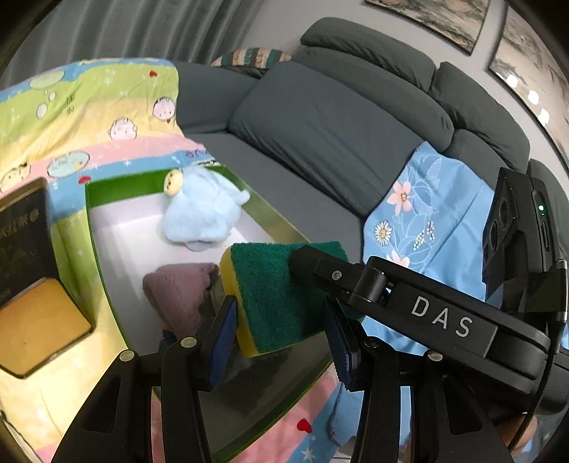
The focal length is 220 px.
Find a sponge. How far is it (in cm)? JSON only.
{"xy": [281, 296], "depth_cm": 11.6}
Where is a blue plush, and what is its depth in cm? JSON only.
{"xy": [203, 217], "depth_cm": 22.3}
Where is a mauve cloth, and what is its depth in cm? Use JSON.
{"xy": [181, 296], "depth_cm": 13.0}
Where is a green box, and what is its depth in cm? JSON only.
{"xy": [107, 189], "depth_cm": 18.0}
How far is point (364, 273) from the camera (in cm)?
6.7
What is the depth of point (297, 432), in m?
0.144
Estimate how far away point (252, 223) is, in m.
0.288
